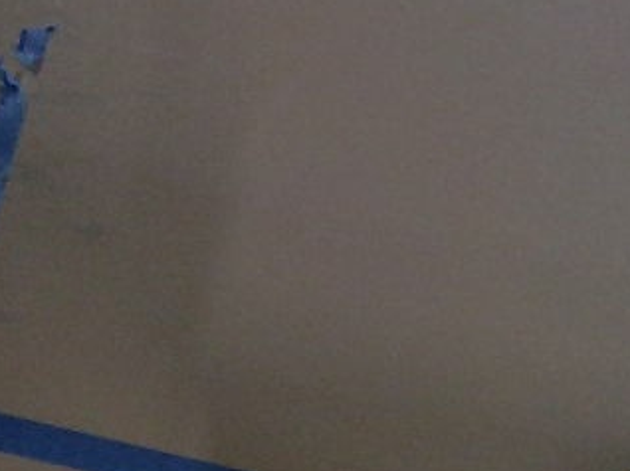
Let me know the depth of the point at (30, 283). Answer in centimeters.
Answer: Depth: 26.1cm.
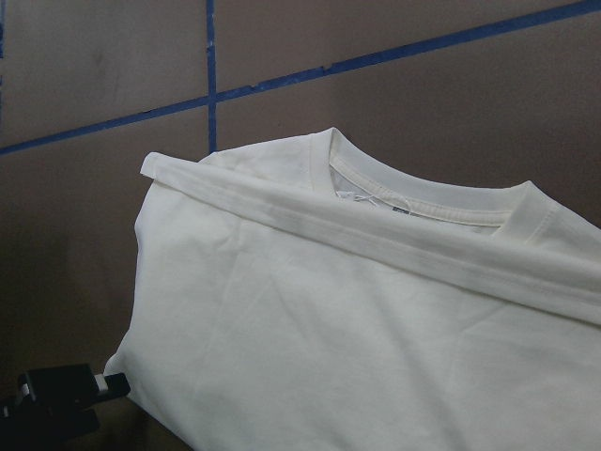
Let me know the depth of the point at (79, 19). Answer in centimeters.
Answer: Depth: 56.6cm.
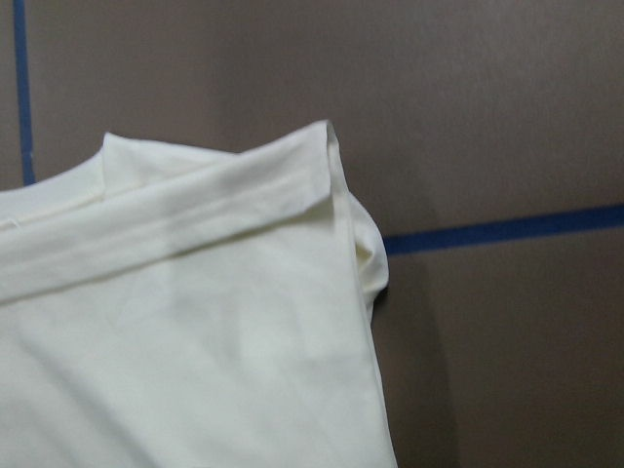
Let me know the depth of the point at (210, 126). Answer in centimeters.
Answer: Depth: 26.0cm.
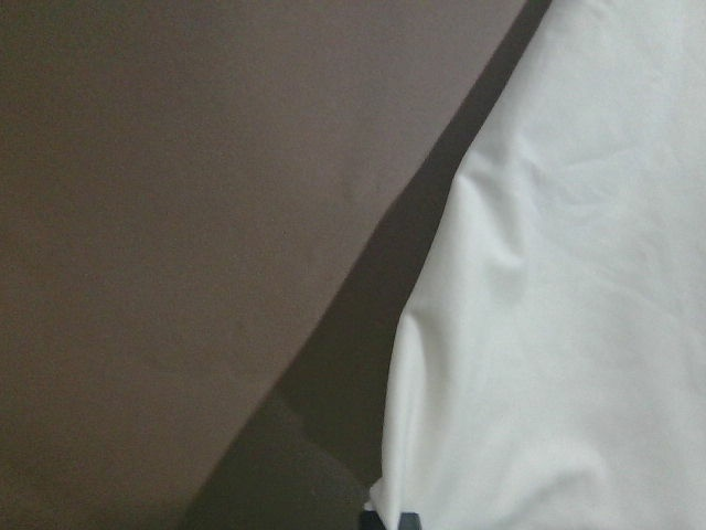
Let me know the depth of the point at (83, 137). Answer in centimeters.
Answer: Depth: 19.1cm.
